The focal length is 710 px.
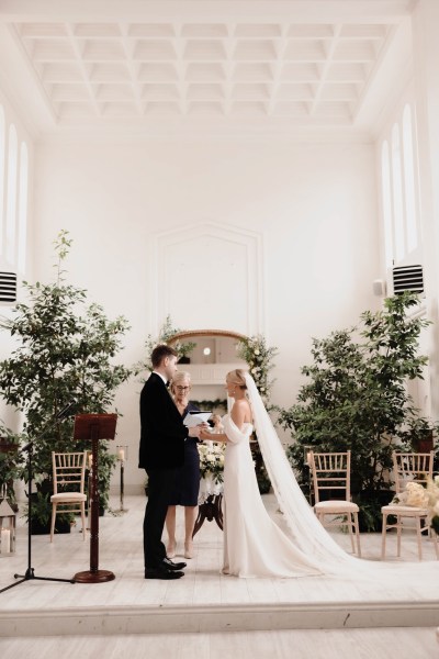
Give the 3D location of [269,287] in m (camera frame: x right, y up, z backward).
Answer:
(0.97, 0.82, -13.78)

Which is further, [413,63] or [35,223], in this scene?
[35,223]

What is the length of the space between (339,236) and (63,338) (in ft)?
21.3

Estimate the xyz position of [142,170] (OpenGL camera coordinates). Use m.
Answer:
(-1.52, 3.11, -13.97)

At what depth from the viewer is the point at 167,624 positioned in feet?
16.5

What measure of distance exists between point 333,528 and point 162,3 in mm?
7450

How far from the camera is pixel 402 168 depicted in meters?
12.4

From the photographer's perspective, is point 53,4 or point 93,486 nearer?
point 93,486

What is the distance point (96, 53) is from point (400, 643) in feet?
33.0

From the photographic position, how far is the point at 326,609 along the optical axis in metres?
5.07

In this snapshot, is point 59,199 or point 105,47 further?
point 59,199

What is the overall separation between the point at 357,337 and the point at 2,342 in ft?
21.1

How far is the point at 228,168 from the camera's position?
1404cm

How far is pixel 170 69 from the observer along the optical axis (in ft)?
40.3

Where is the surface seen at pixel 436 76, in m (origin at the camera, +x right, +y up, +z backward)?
(2.82, 3.29, -9.28)

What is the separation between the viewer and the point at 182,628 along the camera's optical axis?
16.5 ft

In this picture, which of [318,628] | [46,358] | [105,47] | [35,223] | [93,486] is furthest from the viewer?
[35,223]

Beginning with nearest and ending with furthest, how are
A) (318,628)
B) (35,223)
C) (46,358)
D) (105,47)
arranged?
(318,628), (46,358), (105,47), (35,223)

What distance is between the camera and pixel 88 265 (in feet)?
44.9

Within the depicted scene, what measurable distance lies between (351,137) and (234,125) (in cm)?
234

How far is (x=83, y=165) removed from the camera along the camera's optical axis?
13930mm

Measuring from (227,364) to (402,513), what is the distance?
673cm

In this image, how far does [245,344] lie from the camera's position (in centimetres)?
1334
